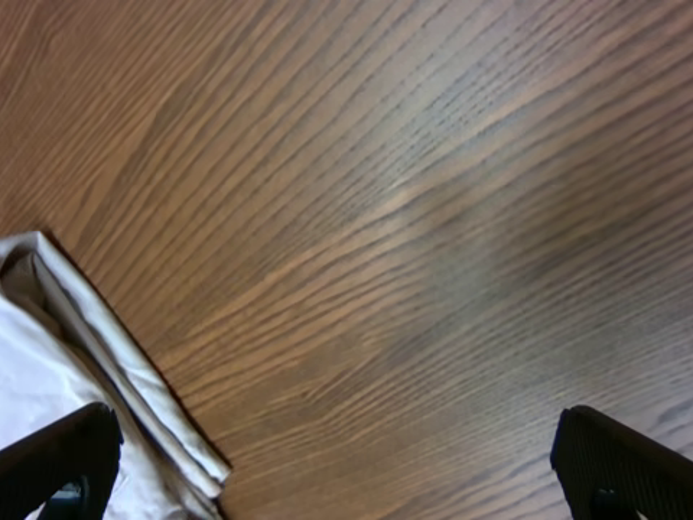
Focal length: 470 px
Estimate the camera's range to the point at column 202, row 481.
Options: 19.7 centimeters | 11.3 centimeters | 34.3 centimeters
34.3 centimeters
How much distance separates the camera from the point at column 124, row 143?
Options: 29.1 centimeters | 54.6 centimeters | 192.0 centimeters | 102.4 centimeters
29.1 centimeters
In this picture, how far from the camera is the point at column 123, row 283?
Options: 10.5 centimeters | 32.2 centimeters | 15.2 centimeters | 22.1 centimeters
32.2 centimeters
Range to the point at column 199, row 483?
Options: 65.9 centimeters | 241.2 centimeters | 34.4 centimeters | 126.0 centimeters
34.4 centimeters
